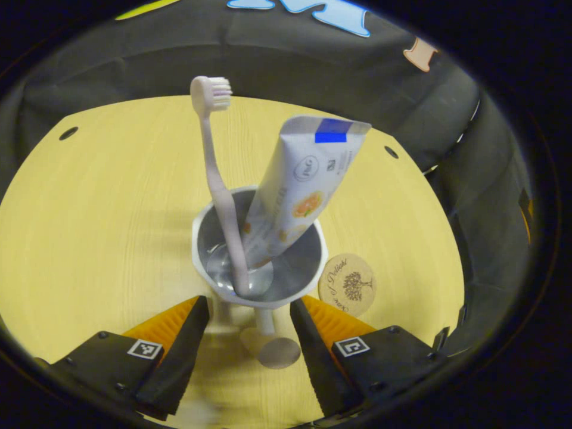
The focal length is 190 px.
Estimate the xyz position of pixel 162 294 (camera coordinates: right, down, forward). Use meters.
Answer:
(-0.123, 0.094, 0.149)

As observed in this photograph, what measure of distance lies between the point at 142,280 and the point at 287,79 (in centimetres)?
56.4

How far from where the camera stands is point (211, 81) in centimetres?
6.4

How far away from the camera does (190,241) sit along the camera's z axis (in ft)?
0.631

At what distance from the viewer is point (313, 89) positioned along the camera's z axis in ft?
1.404

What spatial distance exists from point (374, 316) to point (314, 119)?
0.290 meters

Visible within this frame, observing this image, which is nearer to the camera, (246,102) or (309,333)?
(309,333)

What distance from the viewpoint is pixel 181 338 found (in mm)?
68

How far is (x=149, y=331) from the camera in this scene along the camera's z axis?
6.4cm

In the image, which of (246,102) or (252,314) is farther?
(246,102)

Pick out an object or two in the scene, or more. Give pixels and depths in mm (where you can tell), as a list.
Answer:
- cup [297,277]
- coaster [348,285]: 231 mm
- toothbrush [218,178]
- desk [106,226]: 154 mm

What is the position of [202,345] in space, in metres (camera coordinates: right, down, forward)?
(-0.076, 0.153, 0.136)

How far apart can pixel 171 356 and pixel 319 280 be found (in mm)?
196

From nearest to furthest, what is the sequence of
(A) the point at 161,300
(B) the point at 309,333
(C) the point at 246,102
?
(B) the point at 309,333, (A) the point at 161,300, (C) the point at 246,102

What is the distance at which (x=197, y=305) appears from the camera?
0.113 m

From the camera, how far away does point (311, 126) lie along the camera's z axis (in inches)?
2.28

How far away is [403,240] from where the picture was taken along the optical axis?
0.322m

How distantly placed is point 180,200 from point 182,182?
0.108 ft
